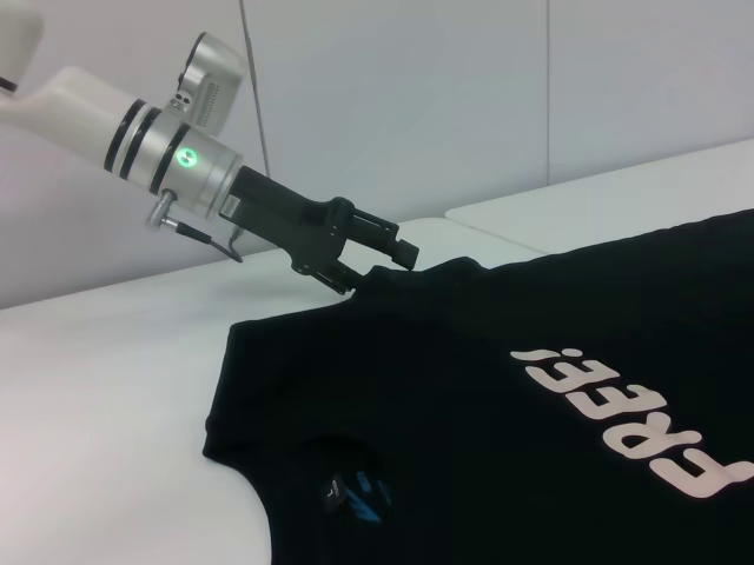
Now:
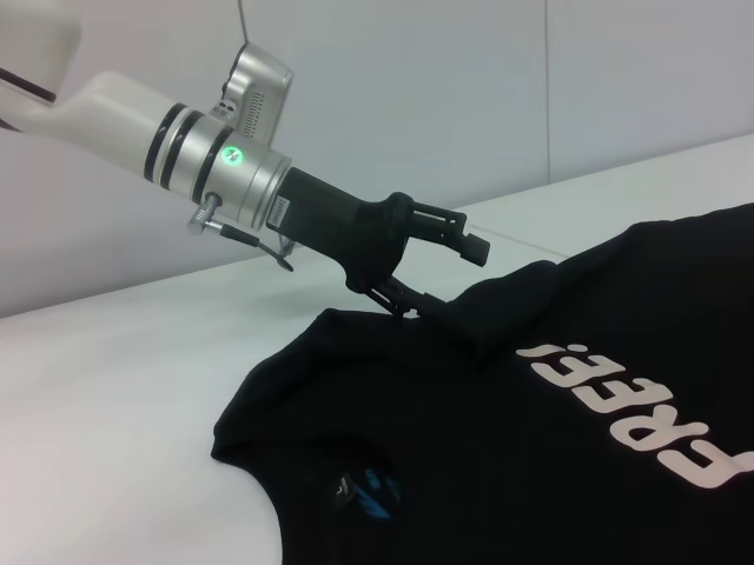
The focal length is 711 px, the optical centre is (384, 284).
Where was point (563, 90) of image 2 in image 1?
[564, 91]
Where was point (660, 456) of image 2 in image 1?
[652, 464]
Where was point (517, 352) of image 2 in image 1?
[512, 355]
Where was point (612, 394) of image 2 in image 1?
[605, 401]
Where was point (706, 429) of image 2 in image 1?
[699, 437]
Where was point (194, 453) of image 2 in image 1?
[185, 452]
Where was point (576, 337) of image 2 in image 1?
[571, 341]
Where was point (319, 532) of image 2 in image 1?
[309, 535]
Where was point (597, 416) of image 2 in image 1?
[590, 422]
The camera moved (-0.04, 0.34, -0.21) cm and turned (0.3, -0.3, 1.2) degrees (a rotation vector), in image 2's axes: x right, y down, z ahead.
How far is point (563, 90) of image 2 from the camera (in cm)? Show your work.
Match in image 1: (564, 91)
Lens distortion: small
Corrected for the turn = (564, 91) rotated by (-0.3, 0.3, -1.2) degrees = (564, 91)
Parallax in x = 564 - 563 = 1 px, too small to triangulate
Depth by eye ≈ 93.4 cm
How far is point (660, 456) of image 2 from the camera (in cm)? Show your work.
Match in image 1: (652, 464)
Lens distortion: small
Corrected for the turn = (652, 464) rotated by (-0.3, 0.3, -1.2) degrees = (660, 463)
Parallax in y = 463 - 456 = 7 px, too small to triangulate
Depth by eye ≈ 36.3 cm
